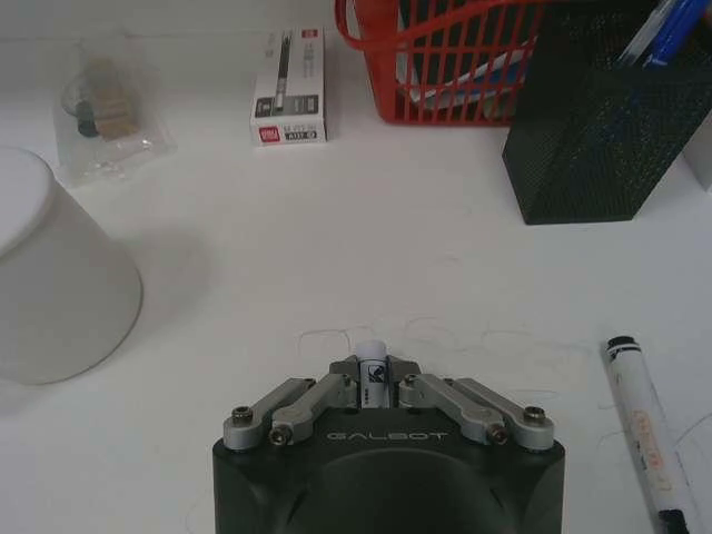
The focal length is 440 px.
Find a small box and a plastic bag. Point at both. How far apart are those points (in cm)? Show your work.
Small box: at (289, 89), depth: about 35.2 cm
Plastic bag: at (106, 111), depth: about 36.3 cm
Offset in the image plane: about 15.7 cm
Depth offset = 36.3 - 35.2 = 1.1 cm
Straight-line distance = sqrt(offset in the image plane^2 + depth offset^2) = sqrt(15.7^2 + 1.1^2) = 15.7 cm
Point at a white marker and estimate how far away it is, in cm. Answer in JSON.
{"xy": [642, 432], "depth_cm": 20.2}
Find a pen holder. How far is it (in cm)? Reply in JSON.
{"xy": [601, 122], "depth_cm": 22.3}
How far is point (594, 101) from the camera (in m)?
0.213
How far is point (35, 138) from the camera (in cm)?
37.1
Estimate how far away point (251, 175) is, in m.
0.328
